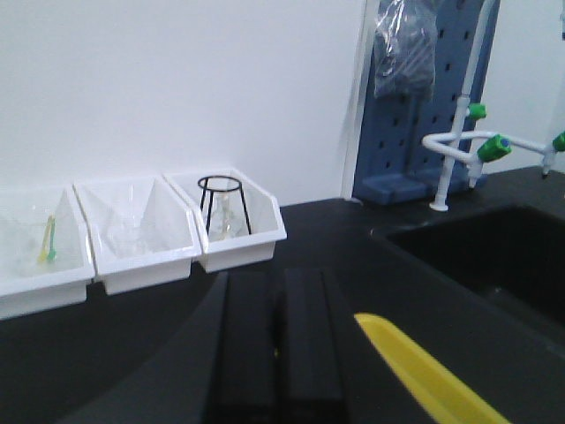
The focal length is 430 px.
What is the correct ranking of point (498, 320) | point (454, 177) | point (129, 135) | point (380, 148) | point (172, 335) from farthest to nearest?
1. point (454, 177)
2. point (380, 148)
3. point (129, 135)
4. point (498, 320)
5. point (172, 335)

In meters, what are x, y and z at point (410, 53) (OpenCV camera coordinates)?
(0.295, -0.303, 0.945)

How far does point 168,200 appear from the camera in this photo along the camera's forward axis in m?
0.773

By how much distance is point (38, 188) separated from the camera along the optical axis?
74.0 cm

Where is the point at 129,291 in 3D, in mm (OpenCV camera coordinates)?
(-219, 148, 668)

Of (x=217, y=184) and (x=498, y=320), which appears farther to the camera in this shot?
(x=217, y=184)

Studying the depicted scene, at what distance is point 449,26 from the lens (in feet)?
3.447

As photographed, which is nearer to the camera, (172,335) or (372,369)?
(372,369)

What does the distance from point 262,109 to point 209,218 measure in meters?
0.283

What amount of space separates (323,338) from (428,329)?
2.021 feet

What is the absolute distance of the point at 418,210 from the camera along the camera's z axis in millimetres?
1057

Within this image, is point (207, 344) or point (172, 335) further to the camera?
point (172, 335)

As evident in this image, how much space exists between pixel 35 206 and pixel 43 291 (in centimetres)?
20.0

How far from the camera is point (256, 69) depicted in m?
0.870

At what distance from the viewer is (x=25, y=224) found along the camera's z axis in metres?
0.730

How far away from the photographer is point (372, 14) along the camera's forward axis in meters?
0.938

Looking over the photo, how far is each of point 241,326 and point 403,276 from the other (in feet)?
2.400

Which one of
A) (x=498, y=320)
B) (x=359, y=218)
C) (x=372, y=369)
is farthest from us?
(x=359, y=218)

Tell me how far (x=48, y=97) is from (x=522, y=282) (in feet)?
3.829

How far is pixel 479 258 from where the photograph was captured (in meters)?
1.133

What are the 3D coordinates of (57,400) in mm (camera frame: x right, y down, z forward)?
(-235, 225, 480)

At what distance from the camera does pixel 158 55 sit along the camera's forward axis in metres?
0.765

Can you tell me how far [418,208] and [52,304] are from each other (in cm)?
81.0
